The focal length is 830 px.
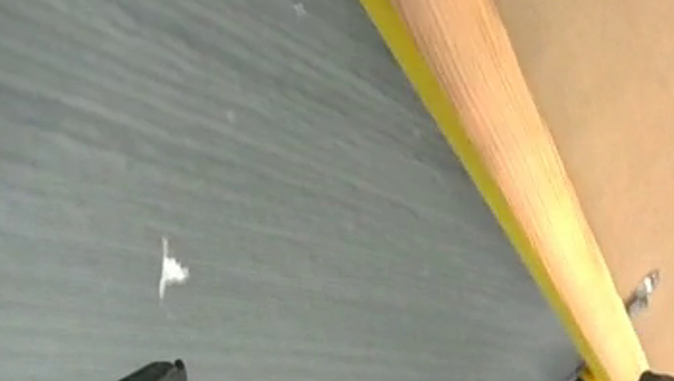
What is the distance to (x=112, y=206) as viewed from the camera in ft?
0.659

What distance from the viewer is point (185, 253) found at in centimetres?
22.7

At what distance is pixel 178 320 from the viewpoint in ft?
0.812

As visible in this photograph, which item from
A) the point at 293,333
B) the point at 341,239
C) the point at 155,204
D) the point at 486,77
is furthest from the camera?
the point at 293,333

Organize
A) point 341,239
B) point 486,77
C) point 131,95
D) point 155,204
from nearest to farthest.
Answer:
point 486,77, point 131,95, point 155,204, point 341,239

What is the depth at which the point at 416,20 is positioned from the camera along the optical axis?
14.6 centimetres

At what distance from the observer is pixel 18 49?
159 mm

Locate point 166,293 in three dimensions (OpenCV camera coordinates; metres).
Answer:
(-0.047, 0.029, 0.235)

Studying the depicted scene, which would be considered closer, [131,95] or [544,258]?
[131,95]

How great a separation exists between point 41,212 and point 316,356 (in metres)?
0.144

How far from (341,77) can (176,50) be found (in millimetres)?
45

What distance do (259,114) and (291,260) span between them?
6.6 centimetres

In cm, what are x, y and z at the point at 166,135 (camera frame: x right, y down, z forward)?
(-3.8, -1.2, 19.3)

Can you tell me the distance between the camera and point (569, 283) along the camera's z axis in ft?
0.728

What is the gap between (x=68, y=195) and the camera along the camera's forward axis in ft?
0.626

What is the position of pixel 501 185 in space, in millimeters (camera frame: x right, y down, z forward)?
(36, -1, 181)

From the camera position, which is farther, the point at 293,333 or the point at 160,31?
the point at 293,333

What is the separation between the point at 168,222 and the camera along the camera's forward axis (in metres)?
0.214

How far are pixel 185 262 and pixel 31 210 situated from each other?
0.167 feet

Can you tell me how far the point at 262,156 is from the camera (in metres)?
0.214

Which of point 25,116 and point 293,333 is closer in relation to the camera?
point 25,116

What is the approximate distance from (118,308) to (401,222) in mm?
92
